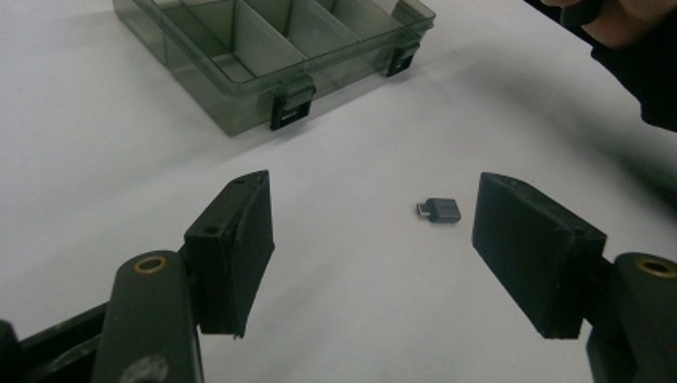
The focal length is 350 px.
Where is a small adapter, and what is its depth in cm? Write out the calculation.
Location: (439, 209)
Opposite edges: (417, 210), (459, 210)
Apparent span = 459 - 417 = 42 px
Actual span ≈ 2.7 cm
Distance from the camera = focal length · actual span / apparent span = 350 · 2.7 / 42 = 22.5 cm
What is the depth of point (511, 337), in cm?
18.3
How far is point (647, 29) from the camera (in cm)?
25.9
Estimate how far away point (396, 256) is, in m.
0.189
